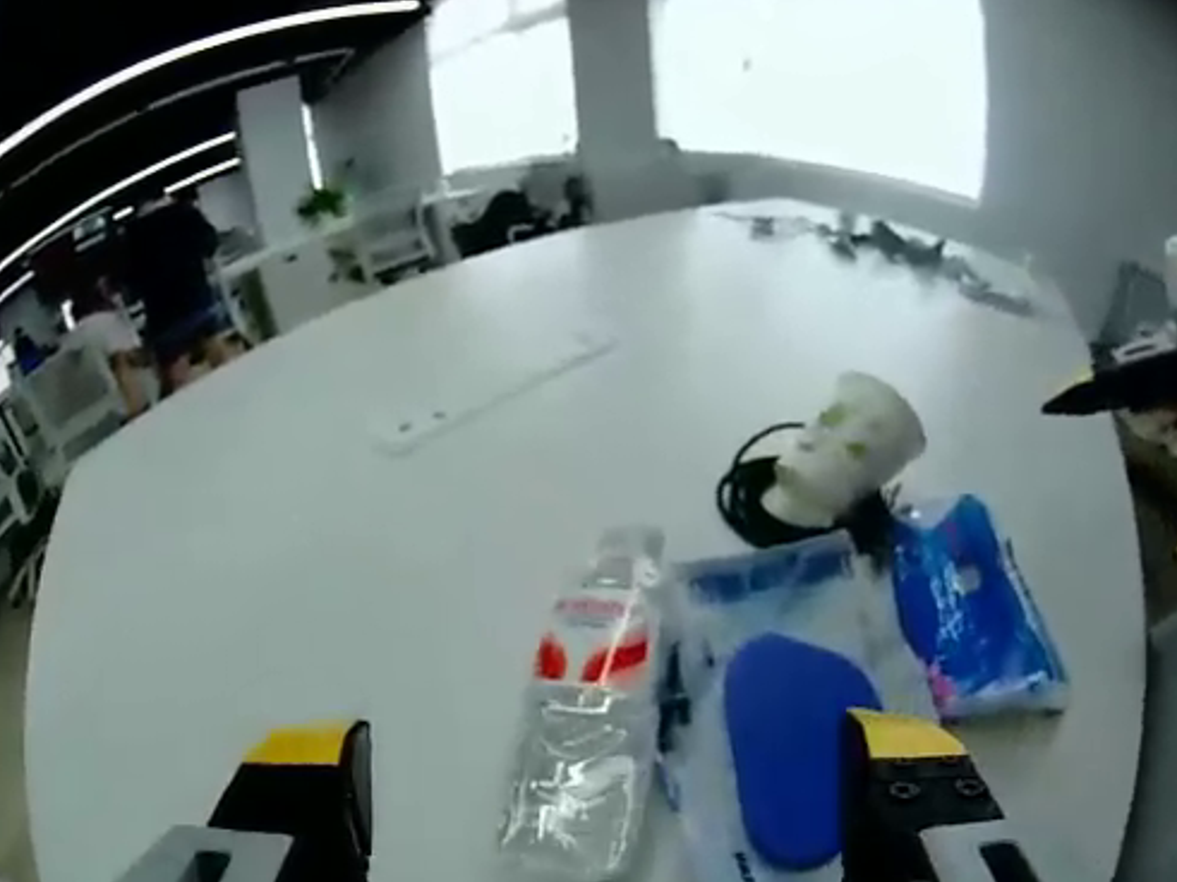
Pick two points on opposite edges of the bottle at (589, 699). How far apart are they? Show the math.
Physical size ≈ 4.9 cm
Edge pixels: (527, 687), (657, 713)
Apparent size = √((657 − 527)² + (713 − 687)²) = 133 px
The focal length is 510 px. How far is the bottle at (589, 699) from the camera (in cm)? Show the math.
Distance from the camera = focal length × physical size / apparent size = 510 × 4.9 / 133 = 18.8 cm
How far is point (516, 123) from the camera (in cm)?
280.5
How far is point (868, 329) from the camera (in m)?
0.55
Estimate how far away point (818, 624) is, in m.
0.23
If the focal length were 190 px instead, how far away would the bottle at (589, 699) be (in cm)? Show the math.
Distance from the camera = focal length × physical size / apparent size = 190 × 4.9 / 133 = 7.0 cm
